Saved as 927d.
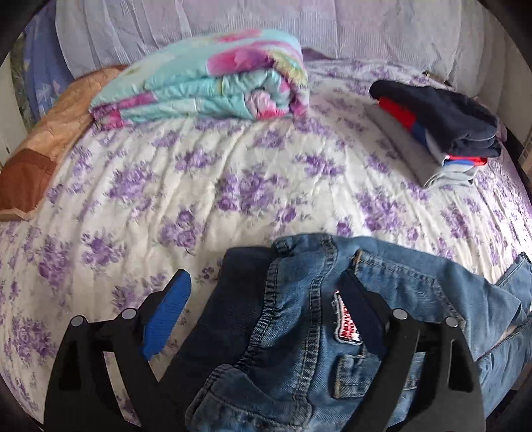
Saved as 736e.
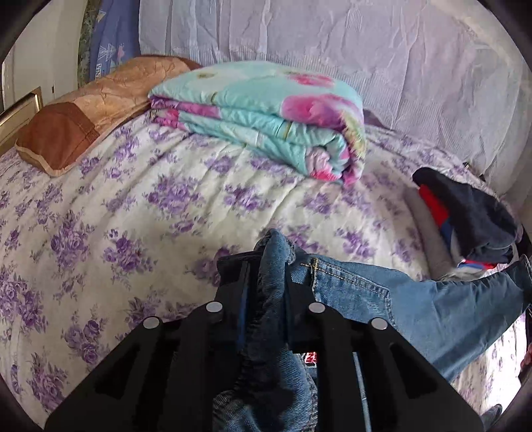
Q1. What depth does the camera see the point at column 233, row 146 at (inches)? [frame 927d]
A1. Roughly 9.9 inches

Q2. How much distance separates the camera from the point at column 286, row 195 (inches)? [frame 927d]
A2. Roughly 8.0 inches

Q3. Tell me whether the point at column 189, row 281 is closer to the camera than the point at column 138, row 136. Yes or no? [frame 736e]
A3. Yes

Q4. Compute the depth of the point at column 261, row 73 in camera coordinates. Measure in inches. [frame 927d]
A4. Roughly 9.6 inches

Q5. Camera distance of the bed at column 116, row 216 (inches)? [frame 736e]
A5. Roughly 7.5 inches

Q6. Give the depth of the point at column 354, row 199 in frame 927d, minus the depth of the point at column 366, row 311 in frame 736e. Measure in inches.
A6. 3.6 inches

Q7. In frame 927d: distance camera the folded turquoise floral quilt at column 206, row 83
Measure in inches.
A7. Roughly 10.4 inches

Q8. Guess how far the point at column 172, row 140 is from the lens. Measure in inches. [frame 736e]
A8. Roughly 12.1 inches

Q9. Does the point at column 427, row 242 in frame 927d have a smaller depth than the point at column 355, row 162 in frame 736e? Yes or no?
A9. Yes

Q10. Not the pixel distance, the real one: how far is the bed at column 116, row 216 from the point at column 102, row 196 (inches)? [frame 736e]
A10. Roughly 1.8 inches

